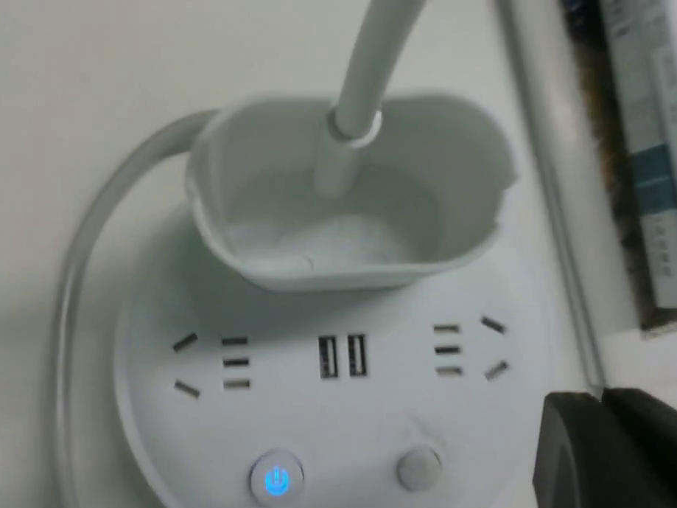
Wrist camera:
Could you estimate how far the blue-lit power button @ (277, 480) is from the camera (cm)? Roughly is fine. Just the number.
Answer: 19
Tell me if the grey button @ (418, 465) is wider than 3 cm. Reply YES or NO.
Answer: NO
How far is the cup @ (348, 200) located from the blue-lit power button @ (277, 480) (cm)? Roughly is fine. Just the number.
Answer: 8
